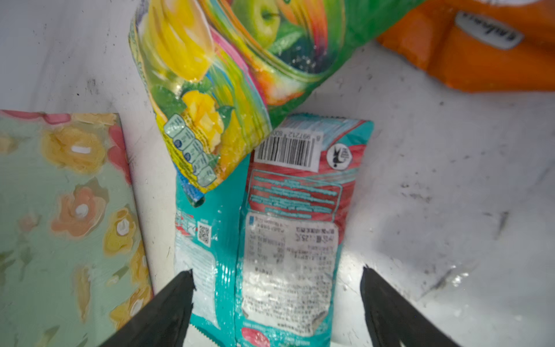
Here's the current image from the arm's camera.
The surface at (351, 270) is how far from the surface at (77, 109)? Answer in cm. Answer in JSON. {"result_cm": 32.3}
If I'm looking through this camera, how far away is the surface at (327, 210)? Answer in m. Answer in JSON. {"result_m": 0.097}
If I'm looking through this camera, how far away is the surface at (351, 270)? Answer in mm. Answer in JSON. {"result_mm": 117}
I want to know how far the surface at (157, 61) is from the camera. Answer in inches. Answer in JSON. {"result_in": 3.9}
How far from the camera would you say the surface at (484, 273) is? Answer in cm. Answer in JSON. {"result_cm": 9.1}
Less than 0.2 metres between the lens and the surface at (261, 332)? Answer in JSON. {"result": true}
